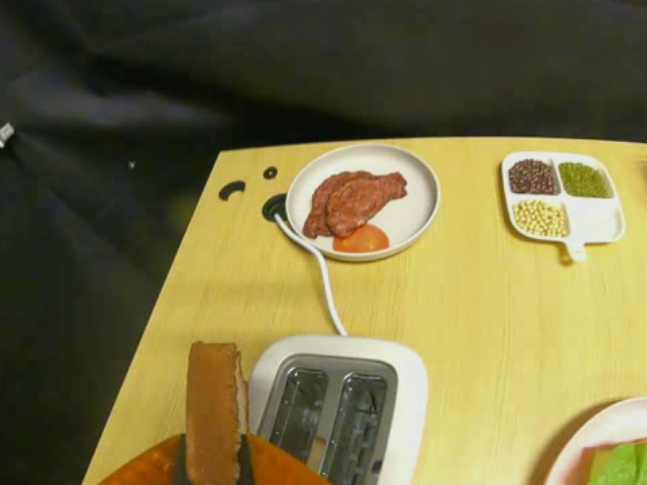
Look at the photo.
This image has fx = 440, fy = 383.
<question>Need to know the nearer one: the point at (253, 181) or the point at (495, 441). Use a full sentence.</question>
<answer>Measured from the camera, the closer of the point at (253, 181) and the point at (495, 441) is the point at (495, 441).</answer>
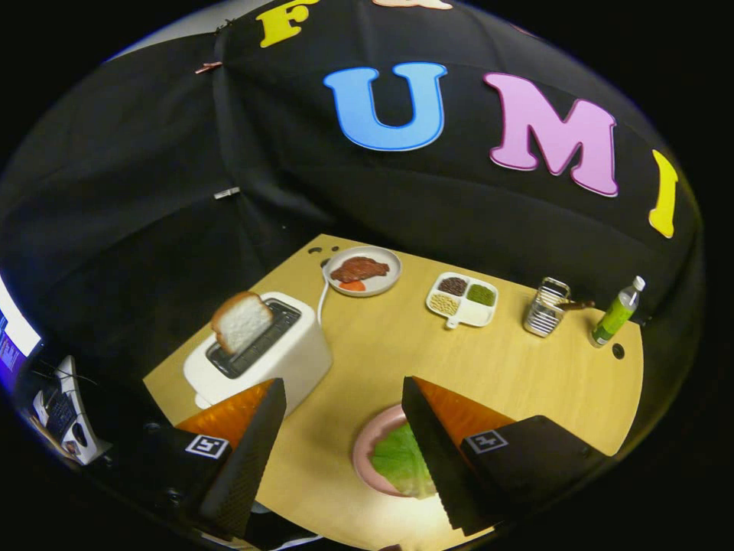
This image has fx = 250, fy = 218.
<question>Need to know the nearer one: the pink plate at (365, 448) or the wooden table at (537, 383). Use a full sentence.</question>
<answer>Measured from the camera, the closer of the pink plate at (365, 448) and the wooden table at (537, 383) is the pink plate.</answer>
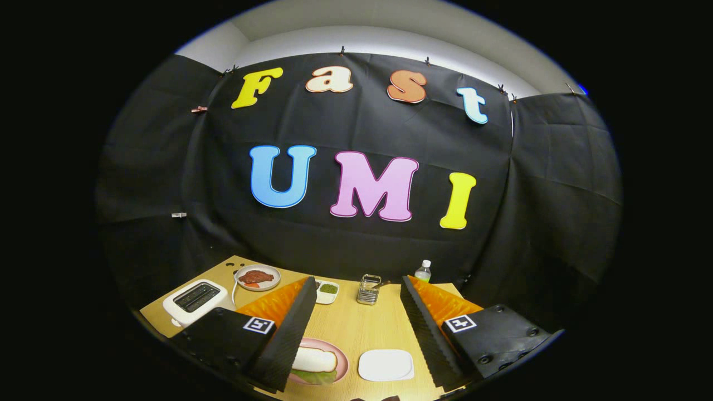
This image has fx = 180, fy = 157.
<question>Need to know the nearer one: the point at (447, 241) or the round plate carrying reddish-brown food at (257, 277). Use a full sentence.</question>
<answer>Measured from the camera, the closer of the point at (447, 241) and the round plate carrying reddish-brown food at (257, 277) is the round plate carrying reddish-brown food at (257, 277).</answer>
